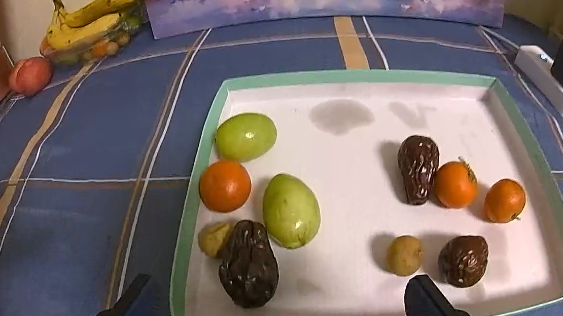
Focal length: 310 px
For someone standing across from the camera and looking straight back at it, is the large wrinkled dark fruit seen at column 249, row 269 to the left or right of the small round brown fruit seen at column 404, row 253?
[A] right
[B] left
[A]

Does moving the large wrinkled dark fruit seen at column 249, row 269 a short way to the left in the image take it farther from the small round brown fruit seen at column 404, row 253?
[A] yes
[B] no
[A]

